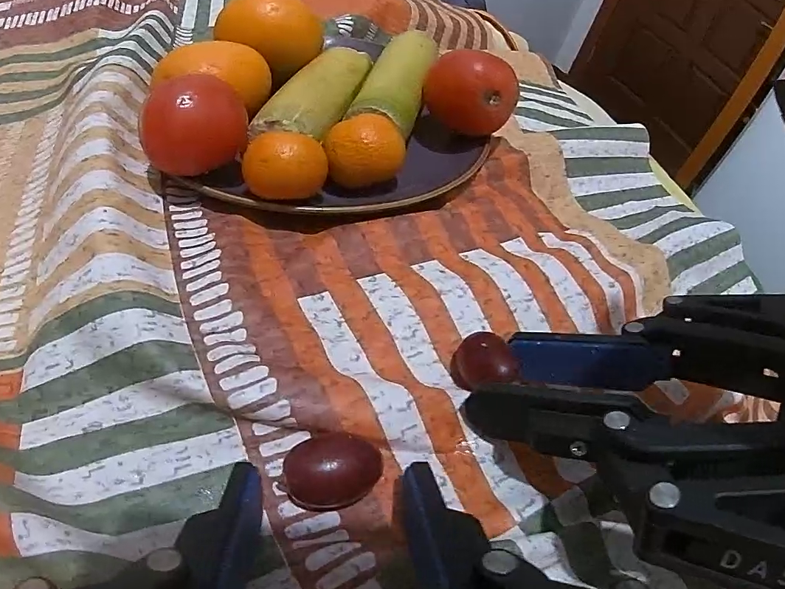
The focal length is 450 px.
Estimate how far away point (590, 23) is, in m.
1.40
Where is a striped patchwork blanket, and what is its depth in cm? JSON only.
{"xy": [15, 355], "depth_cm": 14.4}
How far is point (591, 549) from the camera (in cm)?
10.6
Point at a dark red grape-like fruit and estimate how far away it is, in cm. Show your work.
Location: (331, 472)
Edge pixels: (283, 476), (382, 465)
Span in the image = √((382 − 283)² + (476 − 465)²) = 100 px
True span ≈ 2.7 cm
Depth = focal length × true span ÷ span in the image = 450 × 2.7 ÷ 100 = 12.2 cm
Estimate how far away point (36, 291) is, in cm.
15.5
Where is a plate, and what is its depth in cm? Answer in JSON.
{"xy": [442, 159], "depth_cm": 21.5}
